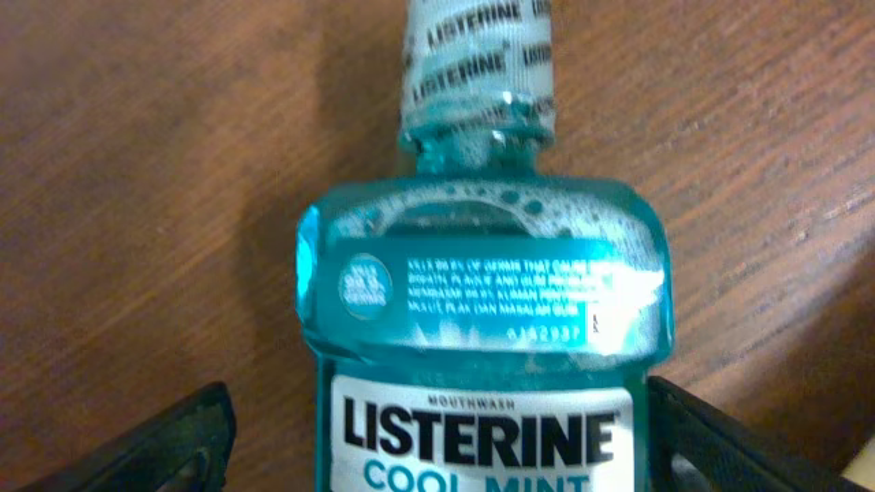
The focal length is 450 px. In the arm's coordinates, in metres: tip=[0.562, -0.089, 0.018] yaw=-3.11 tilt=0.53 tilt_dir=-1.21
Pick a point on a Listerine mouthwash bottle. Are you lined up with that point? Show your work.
Listerine mouthwash bottle: at (484, 280)
Going straight down, the gripper lands at: (433, 403)
Offset right in the picture: about 0.012 m
Offset up in the picture: about 0.028 m
Picture right, in the arm's axes = (cos(yaw), sin(yaw)) = (cos(-3.11), sin(-3.11)) = (-1.000, -0.032)
Picture up, in the arm's axes = (-sin(yaw), cos(yaw)) = (0.032, -1.000)
Move = offset right * picture right + offset up * picture up = 0.012 * (-1.000, -0.032) + 0.028 * (0.032, -1.000) = (-0.011, -0.028) m
New position = tip + move = (0.562, -0.089) + (-0.011, -0.028) = (0.551, -0.117) m
Distance to move = sqrt((-0.011)^2 + (-0.028)^2) = 0.030 m
Lined up (within 0.02 m)? 0.030 >= 0.02, so no
